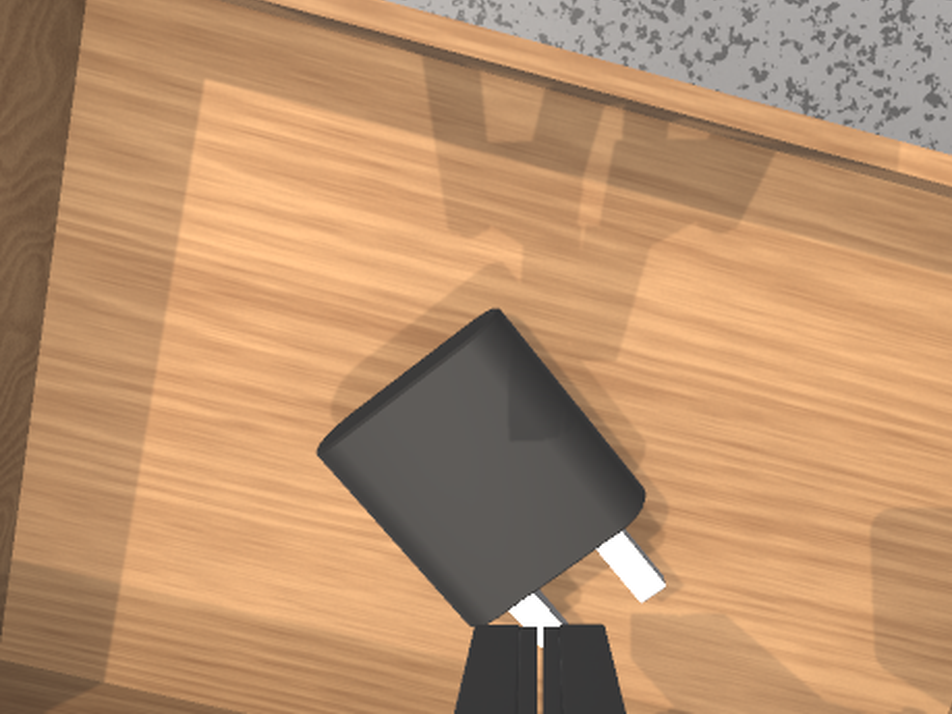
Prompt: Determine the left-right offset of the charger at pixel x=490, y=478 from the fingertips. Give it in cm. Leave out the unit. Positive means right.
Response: -0.9

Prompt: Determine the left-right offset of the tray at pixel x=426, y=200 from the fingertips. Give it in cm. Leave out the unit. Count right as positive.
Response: -2.2

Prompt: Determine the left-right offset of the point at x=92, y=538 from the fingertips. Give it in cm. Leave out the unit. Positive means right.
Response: -9.4

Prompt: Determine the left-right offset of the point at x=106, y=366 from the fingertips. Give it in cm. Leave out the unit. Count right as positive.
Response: -8.7

